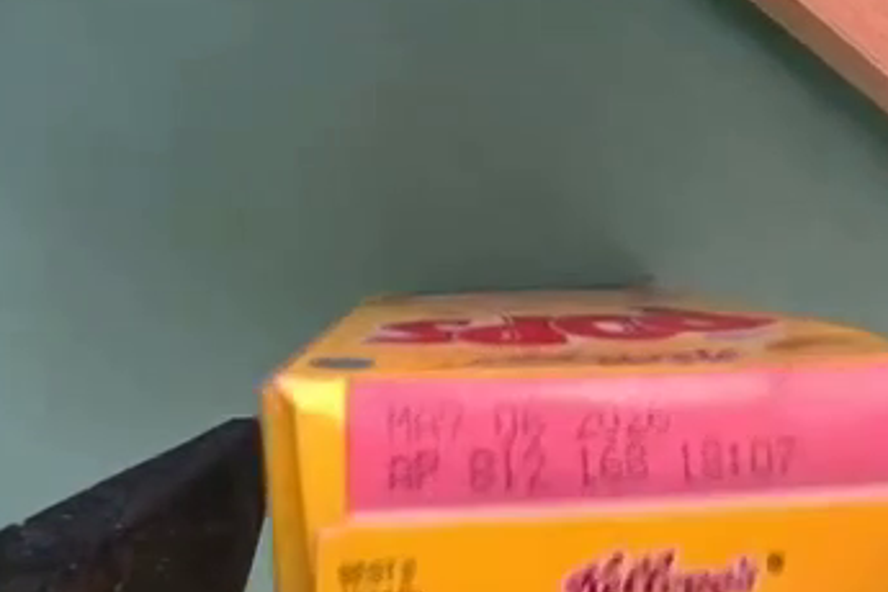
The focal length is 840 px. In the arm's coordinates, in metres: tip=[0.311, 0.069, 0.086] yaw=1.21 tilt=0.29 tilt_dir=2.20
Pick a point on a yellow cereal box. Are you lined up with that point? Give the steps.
Yellow cereal box: at (621, 485)
Going straight down, the gripper lands at: (583, 454)
Gap right in the picture ≈ -0.006 m (as if seen from straight overhead; perspective puts the point's pixel right of the landing spot)
Gap up in the picture ≈ 0.007 m (as if seen from straight overhead; perspective puts the point's pixel below the landing spot)
Picture right, in the arm's axes = (cos(yaw), sin(yaw)) = (cos(1.21), sin(1.21)) = (0.353, 0.936)
Picture up, in the arm's axes = (-sin(yaw), cos(yaw)) = (-0.936, 0.353)
Move = gap right × picture right + gap up × picture up = -0.006 × (0.353, 0.936) + 0.007 × (-0.936, 0.353) = (-0.009, -0.003) m
New position = tip + move = (0.311, 0.069) + (-0.009, -0.003) = (0.302, 0.066) m
Distance to move = √((-0.009)² + (-0.003)²) = 0.009 m
Lined up (within 0.02 m)? 0.009 < 0.02, so yes
